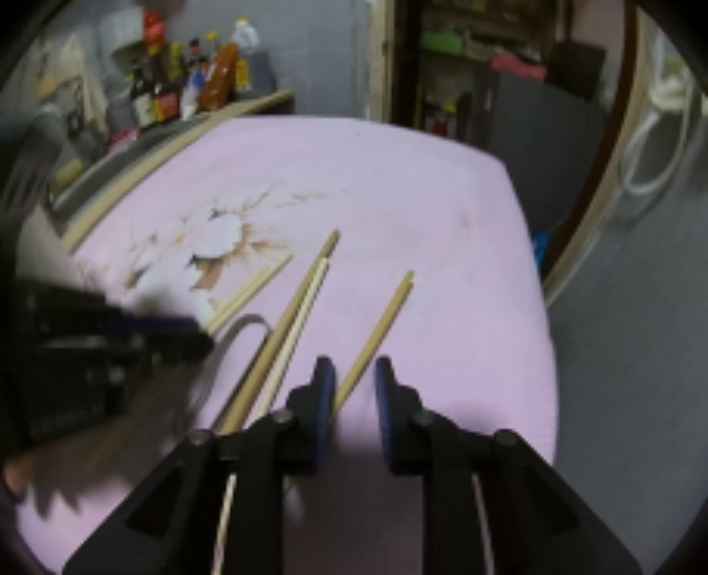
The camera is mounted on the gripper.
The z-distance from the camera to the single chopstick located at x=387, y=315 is 145 mm.
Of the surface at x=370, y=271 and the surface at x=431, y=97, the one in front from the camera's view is the surface at x=370, y=271.
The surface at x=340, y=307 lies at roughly 151 mm from the camera.
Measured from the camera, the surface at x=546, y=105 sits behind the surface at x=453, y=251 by 410 mm.
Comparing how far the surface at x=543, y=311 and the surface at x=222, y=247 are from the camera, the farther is the surface at x=222, y=247.
